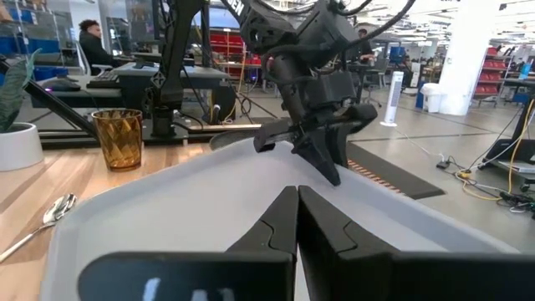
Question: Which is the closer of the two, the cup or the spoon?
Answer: the spoon

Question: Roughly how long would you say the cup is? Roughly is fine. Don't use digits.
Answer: five inches

